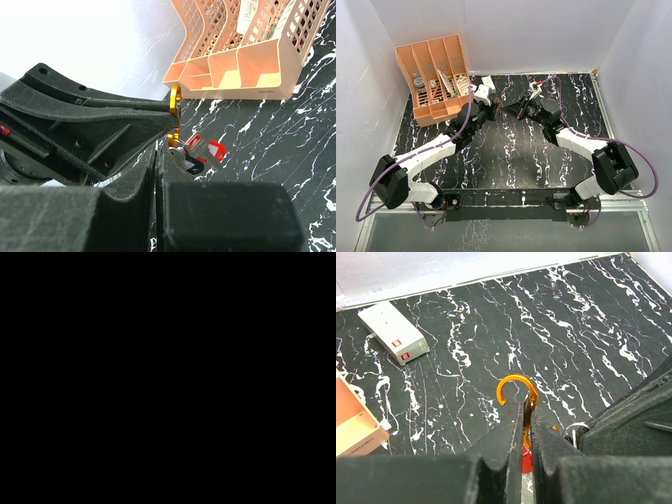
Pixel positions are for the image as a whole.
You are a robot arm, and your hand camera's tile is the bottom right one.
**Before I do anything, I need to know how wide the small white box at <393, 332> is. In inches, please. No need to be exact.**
Something like 2 in.

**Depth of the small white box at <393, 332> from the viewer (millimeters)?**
Depth: 413 mm.

